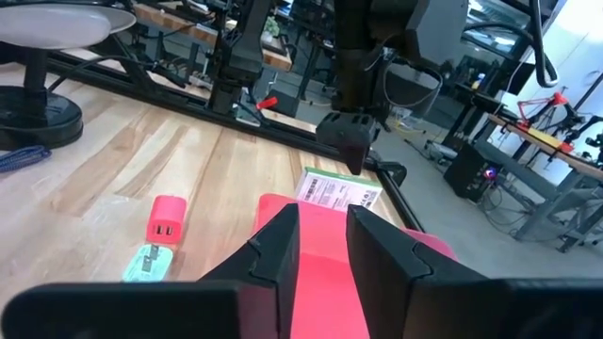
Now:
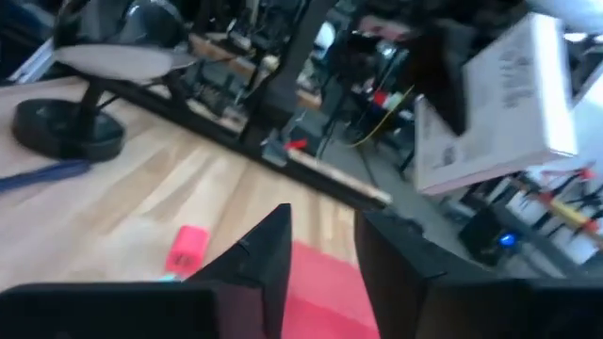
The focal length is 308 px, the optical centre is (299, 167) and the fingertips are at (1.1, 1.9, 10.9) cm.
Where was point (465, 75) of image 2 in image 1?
out of view
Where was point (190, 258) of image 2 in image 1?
[171, 227]
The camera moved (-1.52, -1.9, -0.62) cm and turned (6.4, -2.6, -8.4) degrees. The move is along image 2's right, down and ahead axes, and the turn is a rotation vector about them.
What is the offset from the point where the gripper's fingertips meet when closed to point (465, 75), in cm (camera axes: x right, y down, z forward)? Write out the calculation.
Match in image 1: out of view, so can't triangulate
Depth ≈ 21.6 cm
Right of the camera ≈ 11.8 cm
Down from the camera ≈ -6.5 cm
From the fingertips = (right, down, depth) - fingertips = (11.8, -6.5, 21.6) - (1.1, 1.9, 10.9) = (10.7, -8.4, 10.7) cm
Is that point where the fingertips would close? no
